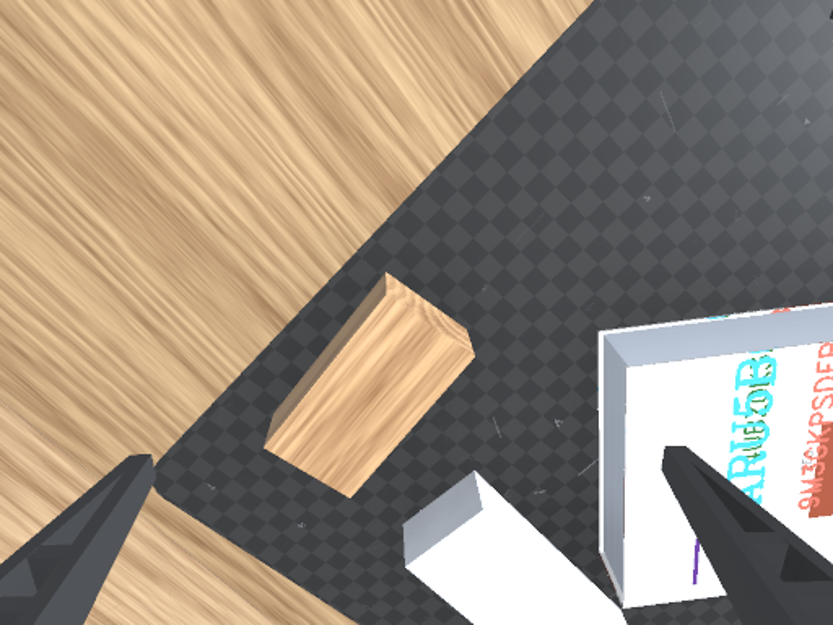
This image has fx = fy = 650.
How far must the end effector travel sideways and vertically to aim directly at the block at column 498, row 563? right 38mm, then down 128mm
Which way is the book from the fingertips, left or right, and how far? right 123mm
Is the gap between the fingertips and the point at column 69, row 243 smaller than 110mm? no
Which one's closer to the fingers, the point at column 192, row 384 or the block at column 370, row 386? the block at column 370, row 386
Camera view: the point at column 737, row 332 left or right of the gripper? right
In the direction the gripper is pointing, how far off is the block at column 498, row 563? 103mm
